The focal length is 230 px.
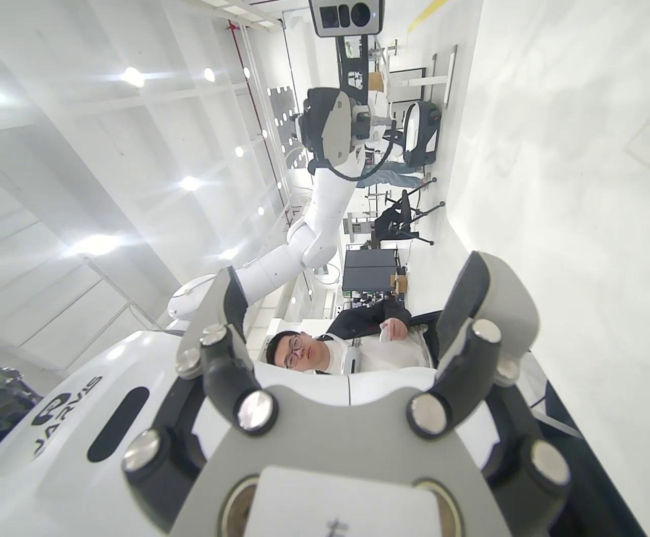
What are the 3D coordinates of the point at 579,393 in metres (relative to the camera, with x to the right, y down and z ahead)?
(0.206, 0.125, 0.198)

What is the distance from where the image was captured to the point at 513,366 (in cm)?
7.1

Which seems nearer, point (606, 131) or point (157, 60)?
point (606, 131)

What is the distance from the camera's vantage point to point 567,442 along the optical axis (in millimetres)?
439

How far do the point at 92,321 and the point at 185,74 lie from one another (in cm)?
439.7

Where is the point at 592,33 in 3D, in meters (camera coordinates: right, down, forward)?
(0.199, -0.174, 0.178)

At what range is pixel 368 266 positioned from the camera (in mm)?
4475

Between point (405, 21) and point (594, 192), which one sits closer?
point (594, 192)

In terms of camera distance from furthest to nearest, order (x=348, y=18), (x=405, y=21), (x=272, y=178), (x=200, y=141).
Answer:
(x=272, y=178)
(x=200, y=141)
(x=405, y=21)
(x=348, y=18)

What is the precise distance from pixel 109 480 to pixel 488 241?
527 millimetres

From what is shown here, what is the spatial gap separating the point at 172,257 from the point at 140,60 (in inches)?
125.54

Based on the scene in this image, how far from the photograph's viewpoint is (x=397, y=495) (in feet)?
0.153

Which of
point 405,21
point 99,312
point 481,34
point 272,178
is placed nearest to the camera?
point 481,34

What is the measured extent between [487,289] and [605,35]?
24.6 cm

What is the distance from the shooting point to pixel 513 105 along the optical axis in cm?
27.7

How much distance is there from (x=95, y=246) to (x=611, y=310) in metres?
4.932

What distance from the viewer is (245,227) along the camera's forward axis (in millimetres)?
5491

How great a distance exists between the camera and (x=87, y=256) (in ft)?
10.485

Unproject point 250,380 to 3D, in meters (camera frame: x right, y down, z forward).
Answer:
(-0.028, 0.039, 0.068)

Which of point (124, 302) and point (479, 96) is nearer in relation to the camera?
point (479, 96)

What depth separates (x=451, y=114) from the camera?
229.2cm

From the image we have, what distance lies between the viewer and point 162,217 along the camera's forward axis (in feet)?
13.073

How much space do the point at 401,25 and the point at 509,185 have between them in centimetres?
524.0
